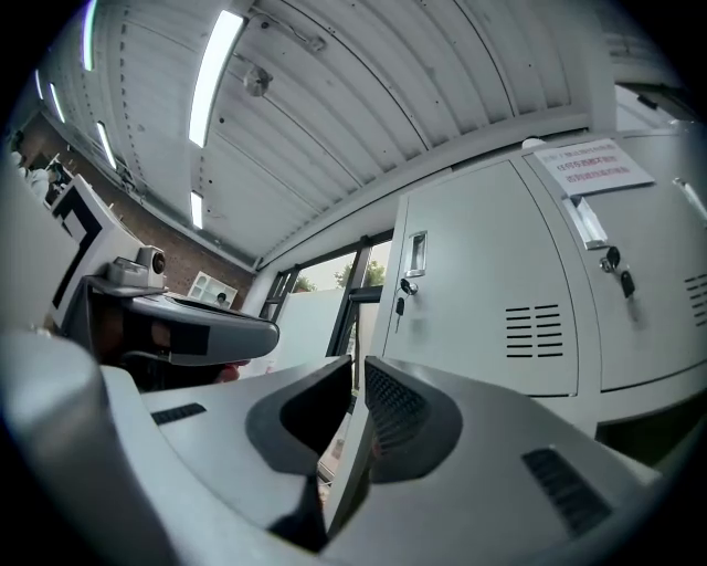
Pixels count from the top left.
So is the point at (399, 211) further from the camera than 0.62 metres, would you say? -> no
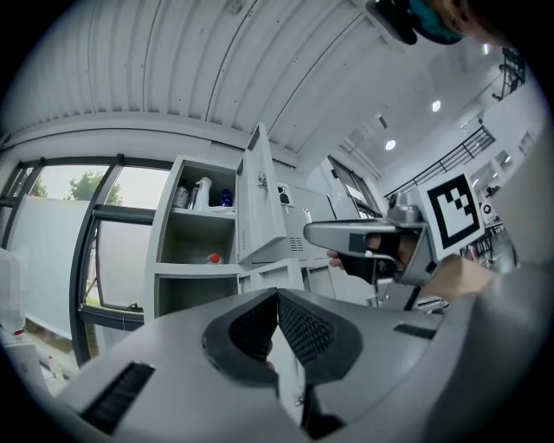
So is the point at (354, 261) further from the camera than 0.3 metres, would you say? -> no
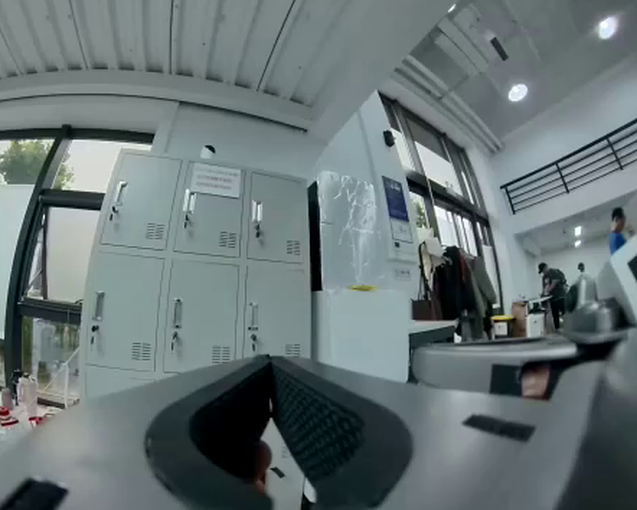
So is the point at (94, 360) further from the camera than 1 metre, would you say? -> no
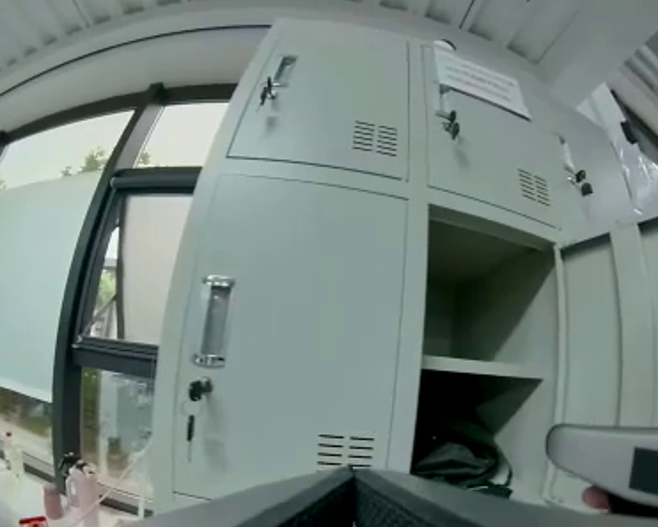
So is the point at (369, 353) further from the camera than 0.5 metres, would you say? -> no
